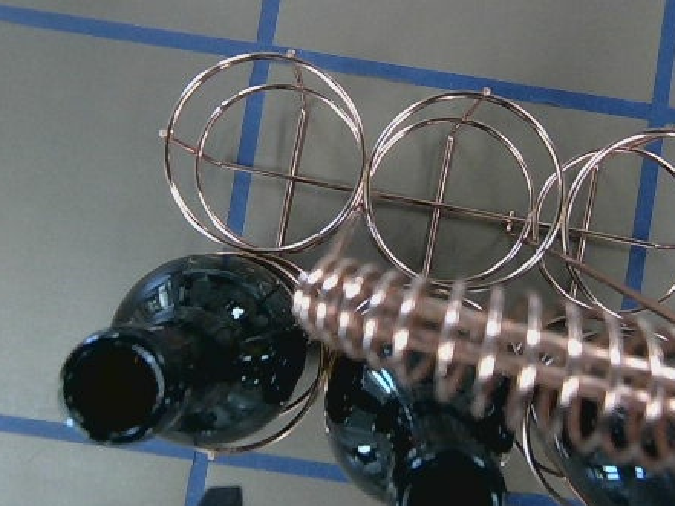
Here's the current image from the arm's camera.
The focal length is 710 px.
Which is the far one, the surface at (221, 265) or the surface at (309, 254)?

surface at (309, 254)

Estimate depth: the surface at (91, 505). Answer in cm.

43.0

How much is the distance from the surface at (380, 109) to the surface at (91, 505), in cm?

29.0

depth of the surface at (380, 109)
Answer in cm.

41.5

